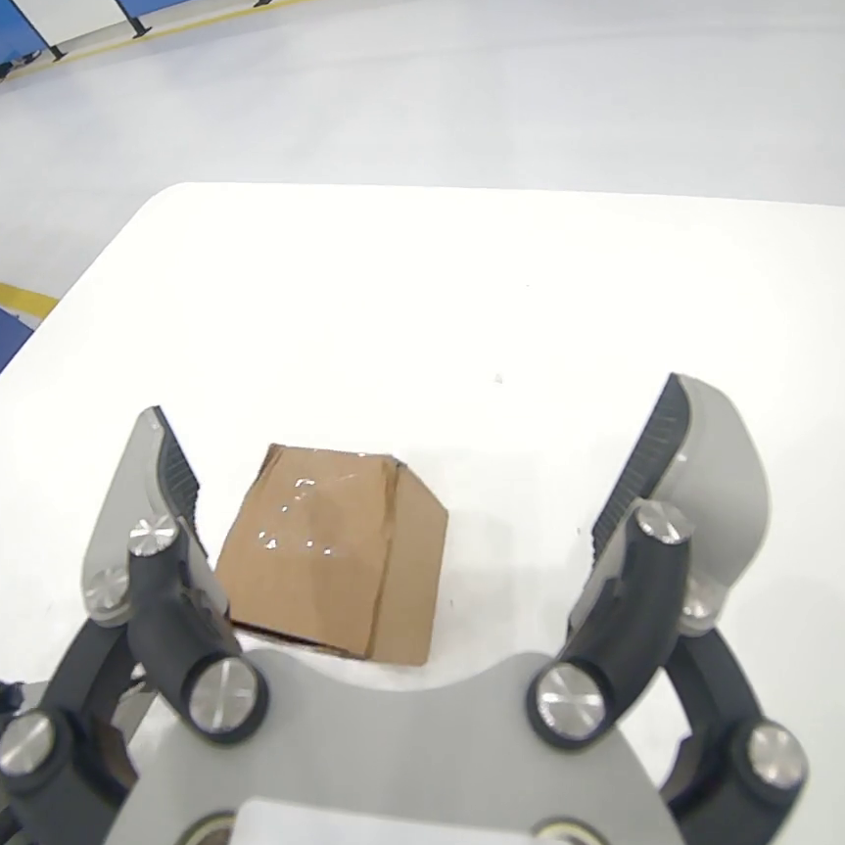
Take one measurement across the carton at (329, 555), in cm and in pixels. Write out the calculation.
Real span ≈ 7.8 cm
Opposite edges: (316, 646), (345, 451)
Span in pixels = sqrt((345 - 316)^2 + (646 - 451)^2) = 197 px
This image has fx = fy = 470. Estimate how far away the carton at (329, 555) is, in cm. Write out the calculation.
Depth = focal length * real span / span in pixels = 470 * 7.8 / 197 = 18.6 cm
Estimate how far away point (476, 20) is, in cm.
208.4
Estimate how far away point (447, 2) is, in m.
2.289
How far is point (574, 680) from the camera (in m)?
0.056
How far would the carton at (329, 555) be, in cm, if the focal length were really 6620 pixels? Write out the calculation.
Depth = focal length * real span / span in pixels = 6620 * 7.8 / 197 = 262.1 cm
